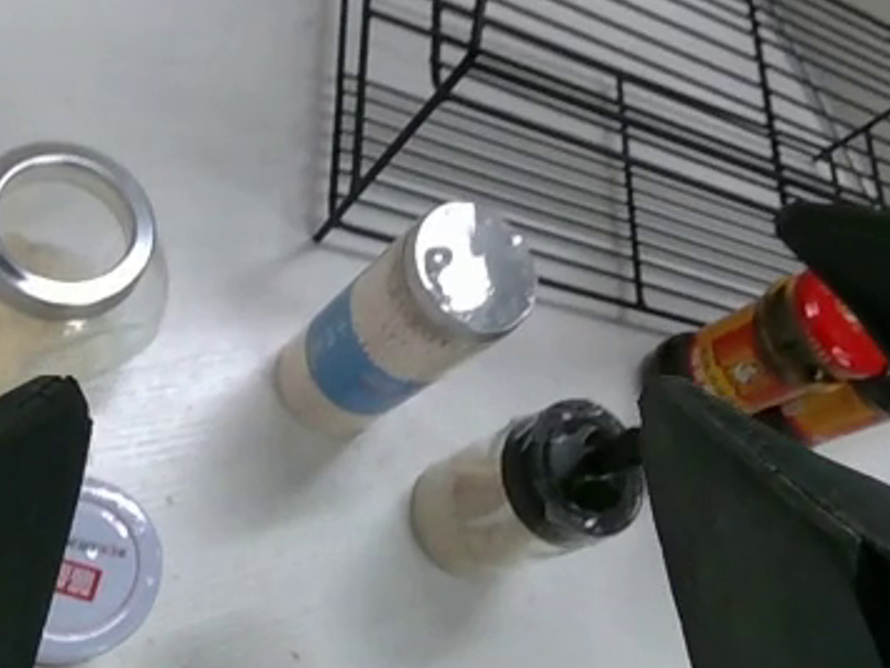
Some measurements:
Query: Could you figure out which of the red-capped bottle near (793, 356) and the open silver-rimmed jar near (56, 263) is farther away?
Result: the red-capped bottle
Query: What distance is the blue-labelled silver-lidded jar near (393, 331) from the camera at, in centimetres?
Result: 39.8cm
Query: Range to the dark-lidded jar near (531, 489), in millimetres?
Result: 415mm
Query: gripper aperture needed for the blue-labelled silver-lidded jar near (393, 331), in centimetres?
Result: 5.3cm
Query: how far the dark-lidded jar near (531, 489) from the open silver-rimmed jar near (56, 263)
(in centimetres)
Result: 21.3cm
